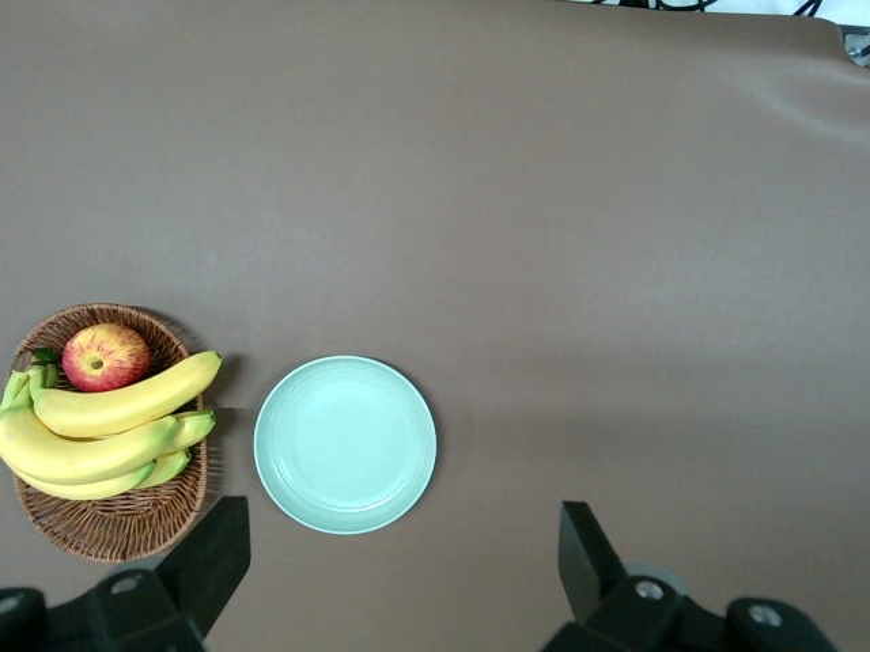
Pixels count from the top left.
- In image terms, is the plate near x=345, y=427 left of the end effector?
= Yes.
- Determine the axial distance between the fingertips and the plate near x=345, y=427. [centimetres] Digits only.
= 42
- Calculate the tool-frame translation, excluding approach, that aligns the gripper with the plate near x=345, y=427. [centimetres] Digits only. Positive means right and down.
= (-10, 8)
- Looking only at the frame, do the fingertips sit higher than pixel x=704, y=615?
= Yes.
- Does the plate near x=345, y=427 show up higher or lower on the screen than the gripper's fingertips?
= Higher.
